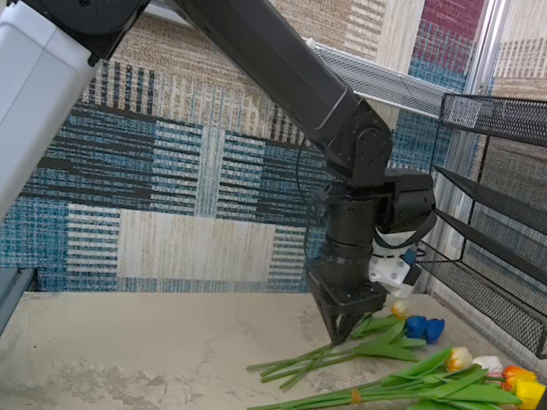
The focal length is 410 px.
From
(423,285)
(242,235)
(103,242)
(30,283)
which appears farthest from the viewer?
(423,285)

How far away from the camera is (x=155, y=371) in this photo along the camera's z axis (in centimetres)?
49.6

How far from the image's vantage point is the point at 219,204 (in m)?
0.755

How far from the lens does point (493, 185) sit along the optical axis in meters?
0.722

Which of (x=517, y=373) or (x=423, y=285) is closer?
(x=517, y=373)

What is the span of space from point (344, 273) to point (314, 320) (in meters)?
0.229

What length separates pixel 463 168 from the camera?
2.614 ft

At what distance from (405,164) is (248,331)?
454mm

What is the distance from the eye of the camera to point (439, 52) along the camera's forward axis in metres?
0.786

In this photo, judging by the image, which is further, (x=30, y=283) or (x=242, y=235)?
(x=242, y=235)

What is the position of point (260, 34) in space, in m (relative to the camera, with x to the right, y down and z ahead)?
(-0.006, -0.129, 0.363)

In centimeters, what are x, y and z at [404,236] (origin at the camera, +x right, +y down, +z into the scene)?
(16.4, 3.7, 49.0)

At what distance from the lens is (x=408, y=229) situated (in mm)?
454

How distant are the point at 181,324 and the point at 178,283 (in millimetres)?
173

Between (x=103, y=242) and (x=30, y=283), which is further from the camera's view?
(x=103, y=242)

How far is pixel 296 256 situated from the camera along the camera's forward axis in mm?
813

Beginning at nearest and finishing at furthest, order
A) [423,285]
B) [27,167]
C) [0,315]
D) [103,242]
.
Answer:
[27,167] < [0,315] < [103,242] < [423,285]

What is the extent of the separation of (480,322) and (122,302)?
1.992 ft

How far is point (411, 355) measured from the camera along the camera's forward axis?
57.4cm

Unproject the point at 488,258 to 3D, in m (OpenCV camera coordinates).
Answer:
(0.412, 0.095, 0.719)

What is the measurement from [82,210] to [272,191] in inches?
11.70

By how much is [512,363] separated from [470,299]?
143mm

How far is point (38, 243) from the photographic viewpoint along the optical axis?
2.320 ft
